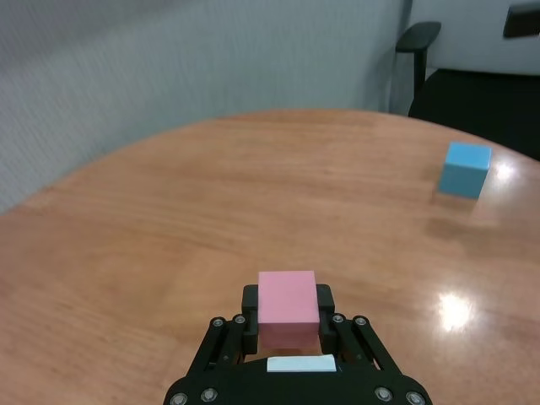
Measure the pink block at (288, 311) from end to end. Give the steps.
Physical size ≈ 3.8 cm
Edges: (288, 272), (288, 348)
Size in pixels = 348 - 272 = 76 px
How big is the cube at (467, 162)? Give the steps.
Physical size ≈ 4.1 cm
Edges: (459, 194), (472, 144)
Size in pixels = √((472 - 459)² + (194 - 144)²) = 52 px
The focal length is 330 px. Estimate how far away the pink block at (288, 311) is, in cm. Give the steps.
Depth = focal length · physical size / size in pixels = 330 · 3.8 / 76 = 16.5 cm
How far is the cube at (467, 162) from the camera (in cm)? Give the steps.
Depth = focal length · physical size / size in pixels = 330 · 4.1 / 52 = 26.0 cm
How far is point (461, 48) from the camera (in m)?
1.04
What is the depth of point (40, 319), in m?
0.25
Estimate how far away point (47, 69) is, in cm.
35.1
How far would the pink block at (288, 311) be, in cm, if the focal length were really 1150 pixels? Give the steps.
Depth = focal length · physical size / size in pixels = 1150 · 3.8 / 76 = 57.5 cm
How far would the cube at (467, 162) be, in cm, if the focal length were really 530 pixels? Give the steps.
Depth = focal length · physical size / size in pixels = 530 · 4.1 / 52 = 41.8 cm
